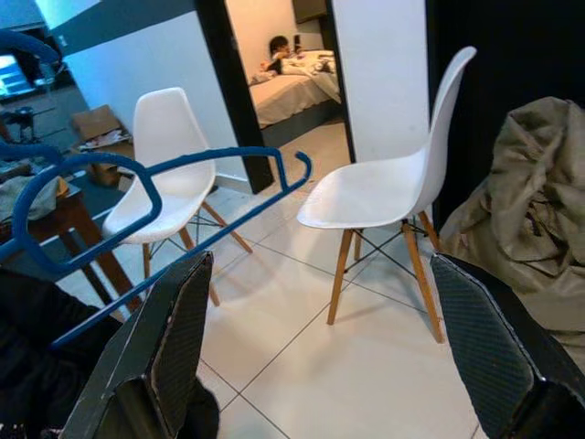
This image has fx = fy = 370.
Operator: How much distance separates the camera from the spot at <473, 300>?
(A) 6 cm
(B) 4 cm
(C) 9 cm
Robot: C
Operator: Report the depth value at the spot at <548, 359>.
(A) 3 cm
(B) 7 cm
(C) 2 cm
(D) 14 cm
Robot: B
Operator: Give me the direct distance from the spot at <555, 349> to the spot at <560, 186>.
(A) 46 cm
(B) 174 cm
(C) 24 cm
(D) 90 cm
Robot: D
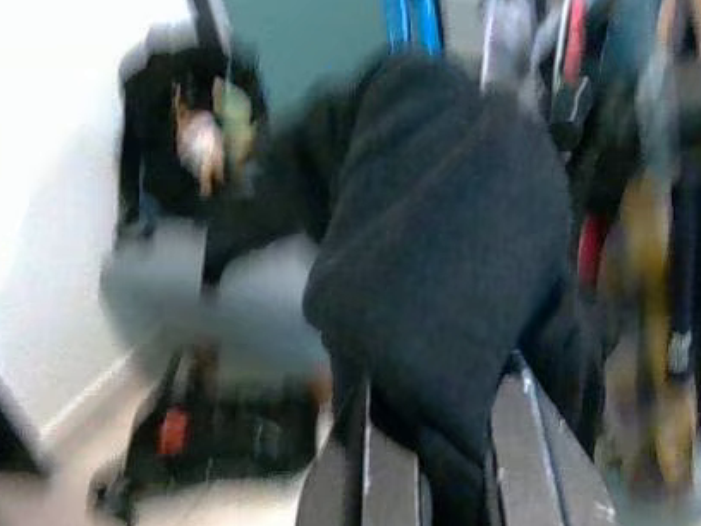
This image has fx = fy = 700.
Operator: How much distance separates the camera from the spot at <385, 110>?
(A) 4 cm
(B) 6 cm
(C) 10 cm
Robot: C
Operator: Report the depth value at the spot at <414, 303>.
(A) 5 cm
(B) 8 cm
Robot: B
Operator: Give me the direct distance from the spot at <409, 318> to the spot at <385, 110>.
(A) 7 cm
(B) 15 cm
(C) 30 cm
(D) 3 cm
Robot: D
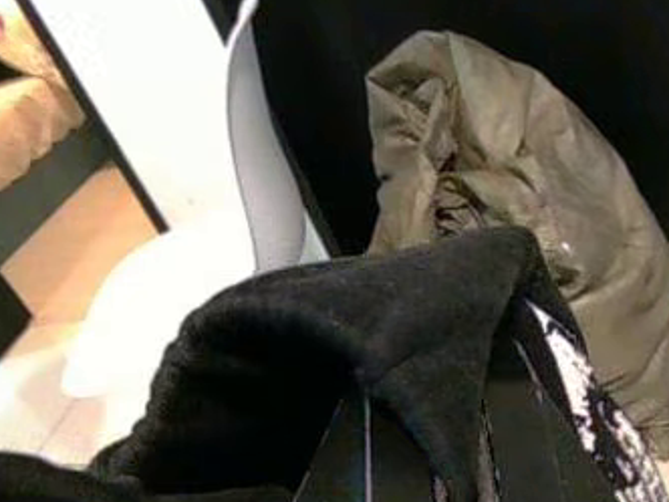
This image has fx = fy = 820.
Operator: How much distance separates the camera from the spot at <595, 218>?
(A) 457 cm
(B) 100 cm
(C) 214 cm
Robot: B
Operator: Report the depth value at the spot at <440, 424>.
(A) 13 cm
(B) 8 cm
(C) 23 cm
(D) 5 cm
Robot: B
Operator: Give me the direct distance from the spot at <440, 424> to the spot at <528, 496>. (Unit: cm) A rough figure will do.
Robot: 1 cm
